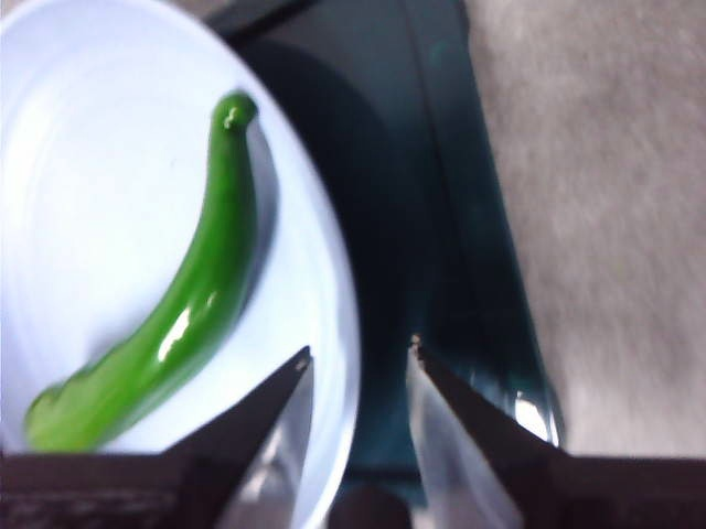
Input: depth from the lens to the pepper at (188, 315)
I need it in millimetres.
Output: Roughly 149 mm from the viewpoint.
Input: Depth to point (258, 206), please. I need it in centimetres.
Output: 15.3 cm.
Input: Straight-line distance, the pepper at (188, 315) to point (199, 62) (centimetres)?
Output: Close to 7.5 cm.
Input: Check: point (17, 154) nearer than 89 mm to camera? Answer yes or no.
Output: no
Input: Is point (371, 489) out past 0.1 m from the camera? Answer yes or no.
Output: yes
